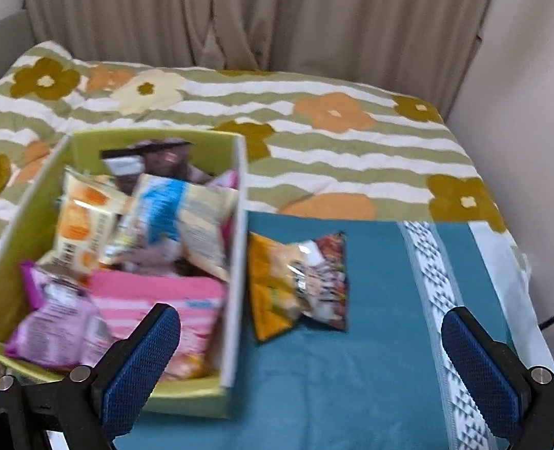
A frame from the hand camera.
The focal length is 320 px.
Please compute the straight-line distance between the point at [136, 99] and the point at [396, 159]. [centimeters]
roughly 87.4cm
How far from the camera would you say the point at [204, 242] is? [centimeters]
roughly 25.7cm
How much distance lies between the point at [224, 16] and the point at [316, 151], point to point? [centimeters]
roughly 73.1cm
